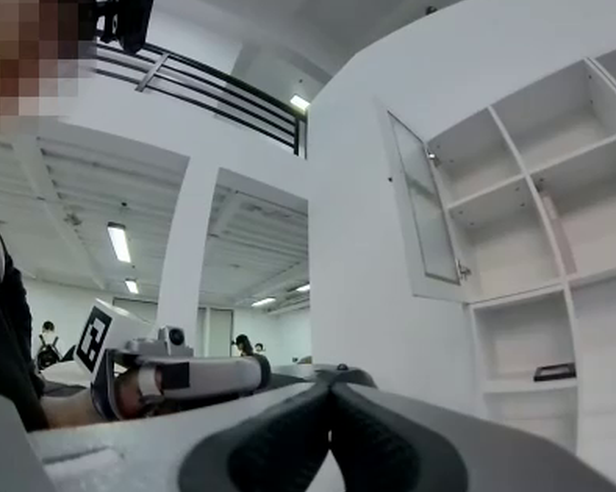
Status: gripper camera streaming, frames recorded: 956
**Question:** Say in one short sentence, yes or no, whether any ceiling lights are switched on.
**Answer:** Yes, several ceiling lights are on.

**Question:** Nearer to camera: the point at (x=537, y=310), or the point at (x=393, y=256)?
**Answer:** the point at (x=537, y=310)

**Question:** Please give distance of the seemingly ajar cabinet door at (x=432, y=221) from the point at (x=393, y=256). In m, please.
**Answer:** about 0.571 meters

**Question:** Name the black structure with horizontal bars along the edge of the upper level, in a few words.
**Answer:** A metal railing

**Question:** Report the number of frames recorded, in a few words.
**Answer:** 956 frames

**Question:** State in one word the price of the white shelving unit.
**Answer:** Unknown

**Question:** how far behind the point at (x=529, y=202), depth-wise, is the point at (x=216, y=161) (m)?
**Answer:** about 1.026 meters

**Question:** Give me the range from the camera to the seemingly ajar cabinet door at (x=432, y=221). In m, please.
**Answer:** about 0.624 meters

